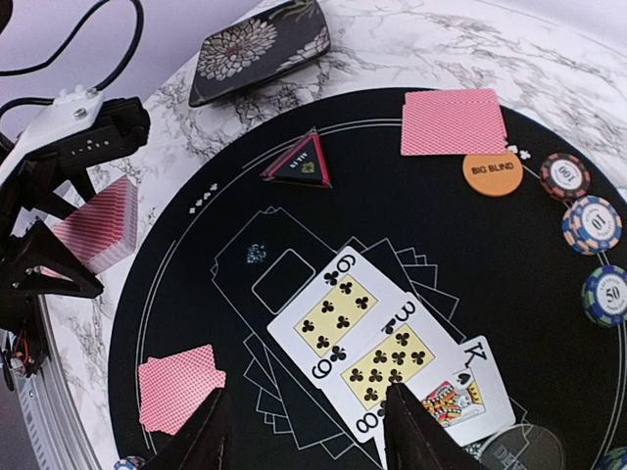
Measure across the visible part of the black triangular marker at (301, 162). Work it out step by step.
Real span ≈ 5.8 cm
Edges: (263, 172), (324, 157)
Apparent span = sqrt((324 - 263)^2 + (172 - 157)^2) = 63 px
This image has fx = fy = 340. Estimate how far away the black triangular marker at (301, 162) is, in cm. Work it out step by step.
Distance from the camera = focal length * real span / apparent span = 340 * 5.8 / 63 = 31.3 cm
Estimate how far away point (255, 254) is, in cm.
28.0
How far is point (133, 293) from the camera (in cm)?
31.3
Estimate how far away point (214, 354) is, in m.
0.251
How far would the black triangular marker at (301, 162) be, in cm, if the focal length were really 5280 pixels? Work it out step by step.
Distance from the camera = focal length * real span / apparent span = 5280 * 5.8 / 63 = 486.1 cm
